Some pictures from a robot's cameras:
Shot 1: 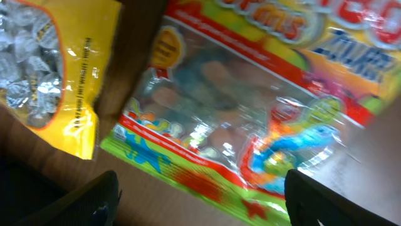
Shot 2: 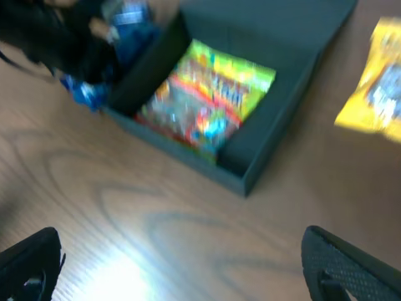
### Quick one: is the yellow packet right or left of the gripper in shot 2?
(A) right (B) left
A

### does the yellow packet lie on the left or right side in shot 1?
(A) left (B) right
A

